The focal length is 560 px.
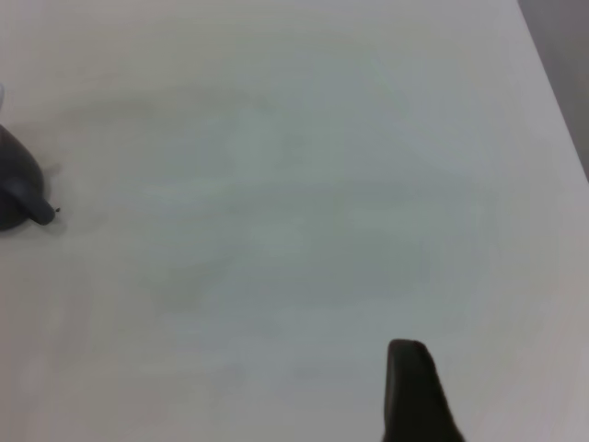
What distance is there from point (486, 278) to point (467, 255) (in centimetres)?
2.7

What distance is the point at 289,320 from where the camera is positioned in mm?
491

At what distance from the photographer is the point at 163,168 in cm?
57.2

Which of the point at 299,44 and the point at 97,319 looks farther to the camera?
the point at 299,44

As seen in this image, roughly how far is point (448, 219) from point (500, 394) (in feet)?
0.541

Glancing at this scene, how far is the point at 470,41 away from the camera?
0.652 m

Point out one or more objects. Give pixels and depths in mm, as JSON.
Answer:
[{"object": "cup", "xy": [14, 184], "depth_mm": 531}]

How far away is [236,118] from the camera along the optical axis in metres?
0.603

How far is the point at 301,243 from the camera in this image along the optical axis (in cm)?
52.8

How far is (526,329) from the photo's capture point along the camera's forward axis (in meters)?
0.484

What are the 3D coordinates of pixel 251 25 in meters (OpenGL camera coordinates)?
(-0.045, 0.239, -0.671)

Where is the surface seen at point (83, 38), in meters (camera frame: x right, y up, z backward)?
(-0.242, 0.220, -0.663)

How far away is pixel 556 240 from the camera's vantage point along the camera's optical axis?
0.525 metres

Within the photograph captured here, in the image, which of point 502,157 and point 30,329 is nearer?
point 30,329

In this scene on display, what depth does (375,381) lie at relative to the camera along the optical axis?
46.5cm

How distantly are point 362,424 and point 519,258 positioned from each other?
21.1 centimetres

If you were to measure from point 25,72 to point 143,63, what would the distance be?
13.2cm

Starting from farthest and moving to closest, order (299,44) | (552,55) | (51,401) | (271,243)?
1. (552,55)
2. (299,44)
3. (271,243)
4. (51,401)
